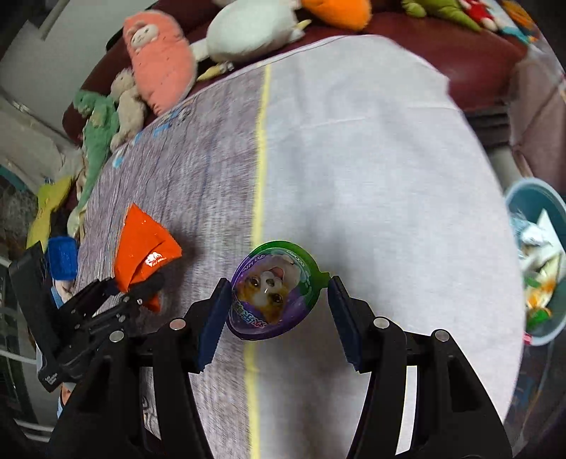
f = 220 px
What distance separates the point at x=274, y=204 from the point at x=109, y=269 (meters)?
0.379 metres
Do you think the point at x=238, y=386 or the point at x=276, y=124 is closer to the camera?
The point at x=238, y=386
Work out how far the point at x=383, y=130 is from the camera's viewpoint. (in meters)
0.198 metres
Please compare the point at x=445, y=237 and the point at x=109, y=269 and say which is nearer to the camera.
The point at x=445, y=237
